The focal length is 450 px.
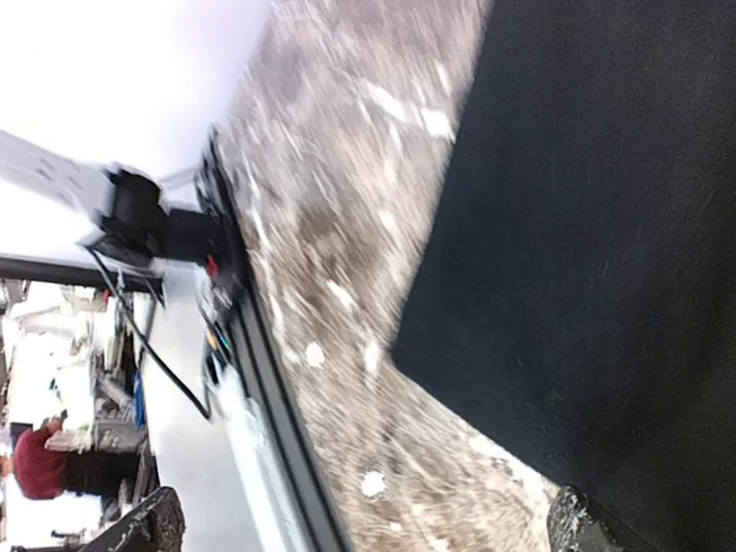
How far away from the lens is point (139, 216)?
1.226 ft

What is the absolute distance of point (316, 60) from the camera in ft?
1.12

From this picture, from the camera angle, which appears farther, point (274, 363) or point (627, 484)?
point (274, 363)

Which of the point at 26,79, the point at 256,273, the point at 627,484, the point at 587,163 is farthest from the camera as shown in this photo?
the point at 26,79

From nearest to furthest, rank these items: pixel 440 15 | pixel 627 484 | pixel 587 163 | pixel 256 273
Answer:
pixel 627 484 < pixel 587 163 < pixel 440 15 < pixel 256 273

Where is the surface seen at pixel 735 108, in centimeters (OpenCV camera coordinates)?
(11.3, -5.3, 10.0)

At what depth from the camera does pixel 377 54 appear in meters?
0.27

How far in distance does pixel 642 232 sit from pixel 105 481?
2992 millimetres

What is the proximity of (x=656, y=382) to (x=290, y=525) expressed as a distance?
10.42 inches

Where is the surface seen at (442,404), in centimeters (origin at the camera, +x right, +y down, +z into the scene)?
(3.2, 5.5, 18.7)

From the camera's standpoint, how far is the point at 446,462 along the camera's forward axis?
18.3 centimetres

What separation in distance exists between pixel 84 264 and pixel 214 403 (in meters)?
0.41

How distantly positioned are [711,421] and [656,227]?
2.41 inches

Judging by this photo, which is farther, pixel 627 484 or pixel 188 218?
pixel 188 218

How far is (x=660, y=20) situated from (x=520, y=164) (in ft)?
0.26

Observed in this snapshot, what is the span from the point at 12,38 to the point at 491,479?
0.65 metres

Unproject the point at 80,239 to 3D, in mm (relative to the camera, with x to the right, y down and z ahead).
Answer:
(-258, -35, 347)

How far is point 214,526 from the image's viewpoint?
408 mm

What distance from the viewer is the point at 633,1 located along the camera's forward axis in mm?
126

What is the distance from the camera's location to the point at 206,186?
20.97 inches

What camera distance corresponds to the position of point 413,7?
243 millimetres

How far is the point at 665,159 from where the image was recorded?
0.390 feet

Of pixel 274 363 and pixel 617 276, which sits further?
pixel 274 363
